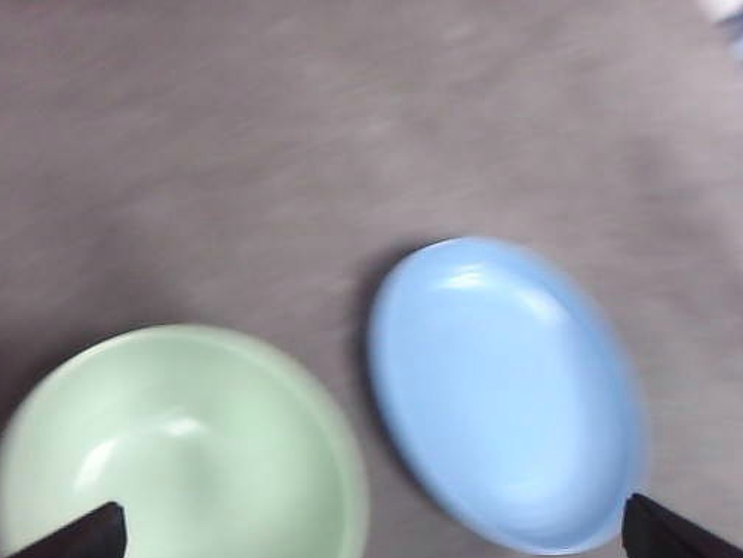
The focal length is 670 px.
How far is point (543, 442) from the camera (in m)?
0.428
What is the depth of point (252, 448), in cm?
32.0
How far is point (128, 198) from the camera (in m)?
0.355
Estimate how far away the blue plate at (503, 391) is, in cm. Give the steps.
Real size ≈ 20.2 cm
Edges: (433, 244), (579, 550)
Apparent size = sqrt((579 - 433)^2 + (550 - 244)^2) = 339 px
Distance from the camera = focal length * real size / apparent size = 670 * 20.2 / 339 = 39.9 cm
